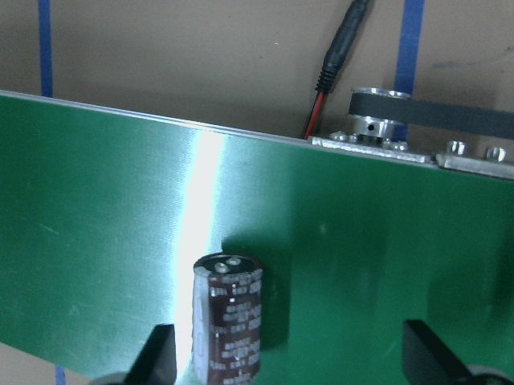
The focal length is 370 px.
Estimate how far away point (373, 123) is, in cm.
17.0
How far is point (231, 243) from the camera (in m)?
0.17
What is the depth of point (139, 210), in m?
0.18
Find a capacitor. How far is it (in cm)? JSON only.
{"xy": [227, 278], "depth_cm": 14.7}
